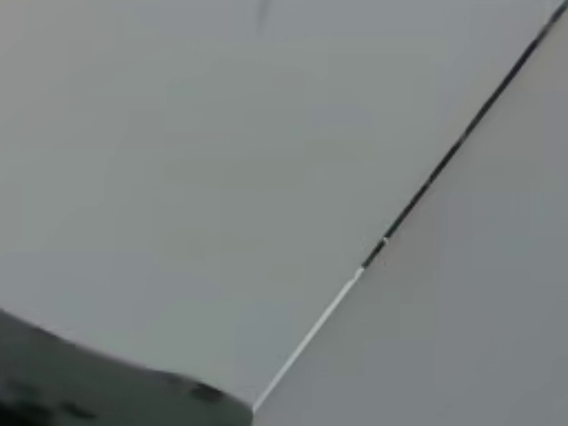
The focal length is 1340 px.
| camera-to-surface at (138, 120) distance | 79.0 cm |
| range to the surface at (74, 85) | 76.8 cm |
| the surface at (467, 245) observed depth | 83.0 cm |
| the surface at (480, 203) camera range | 84.3 cm |
| dist the surface at (107, 322) to the surface at (453, 167) | 24.4 cm |
